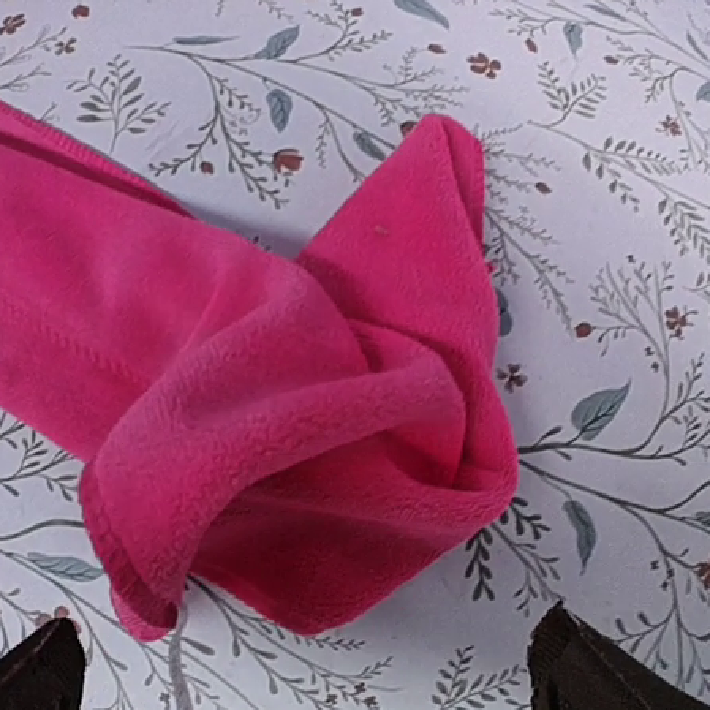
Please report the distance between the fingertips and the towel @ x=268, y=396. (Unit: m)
0.050
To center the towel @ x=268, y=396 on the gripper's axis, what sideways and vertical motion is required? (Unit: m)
0.008 to the left, 0.039 up
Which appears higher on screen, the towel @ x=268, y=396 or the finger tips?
the towel @ x=268, y=396
